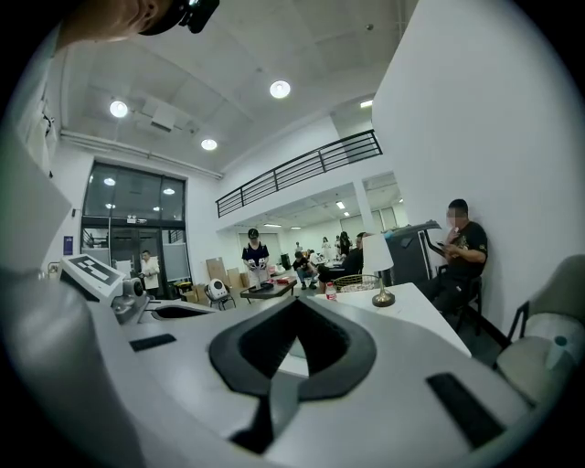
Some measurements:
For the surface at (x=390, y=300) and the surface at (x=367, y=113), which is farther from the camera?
the surface at (x=367, y=113)
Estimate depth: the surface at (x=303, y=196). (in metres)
about 3.62m
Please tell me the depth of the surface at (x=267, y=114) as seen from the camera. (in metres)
about 4.06m
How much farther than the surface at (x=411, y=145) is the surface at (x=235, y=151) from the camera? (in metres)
about 3.31m
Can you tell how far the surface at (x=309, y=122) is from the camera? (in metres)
about 3.79m
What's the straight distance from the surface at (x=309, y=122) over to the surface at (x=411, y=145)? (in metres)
about 3.48m
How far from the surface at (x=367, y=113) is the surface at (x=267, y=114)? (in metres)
about 3.84m
